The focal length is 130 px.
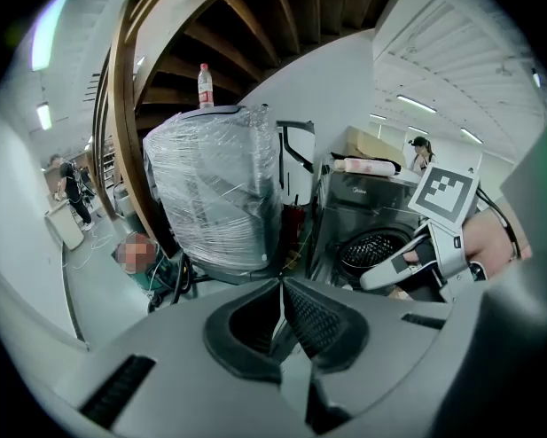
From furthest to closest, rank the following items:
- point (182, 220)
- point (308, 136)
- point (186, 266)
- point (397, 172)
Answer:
point (308, 136) → point (186, 266) → point (182, 220) → point (397, 172)

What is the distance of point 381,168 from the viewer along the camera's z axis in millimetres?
353

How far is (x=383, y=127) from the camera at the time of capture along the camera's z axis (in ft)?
12.188

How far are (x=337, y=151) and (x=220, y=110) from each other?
1.580 meters

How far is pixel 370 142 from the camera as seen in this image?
3.046 feet

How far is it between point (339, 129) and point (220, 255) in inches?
72.36

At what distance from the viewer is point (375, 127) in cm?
386.3

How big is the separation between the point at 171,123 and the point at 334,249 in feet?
2.940

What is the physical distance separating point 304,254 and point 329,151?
131.7 cm

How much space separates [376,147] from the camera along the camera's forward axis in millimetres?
915

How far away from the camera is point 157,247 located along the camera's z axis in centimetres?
78.3

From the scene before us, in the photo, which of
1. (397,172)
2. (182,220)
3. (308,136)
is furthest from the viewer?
(308,136)

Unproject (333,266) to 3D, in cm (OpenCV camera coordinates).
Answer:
(29.8, 23.8, 60.9)

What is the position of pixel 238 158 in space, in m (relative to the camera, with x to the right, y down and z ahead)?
(-0.139, -0.236, 0.482)

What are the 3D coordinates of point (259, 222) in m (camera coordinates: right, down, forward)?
(-0.069, 0.015, 0.649)

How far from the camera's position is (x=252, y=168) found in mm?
525

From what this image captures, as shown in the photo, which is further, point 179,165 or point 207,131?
point 179,165

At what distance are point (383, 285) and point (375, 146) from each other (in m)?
1.321

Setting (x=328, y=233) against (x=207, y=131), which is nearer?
(x=207, y=131)

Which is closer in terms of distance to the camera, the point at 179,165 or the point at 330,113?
the point at 179,165

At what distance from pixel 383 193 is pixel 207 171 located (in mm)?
666

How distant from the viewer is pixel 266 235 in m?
0.730

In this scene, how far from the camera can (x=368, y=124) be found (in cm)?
123.6
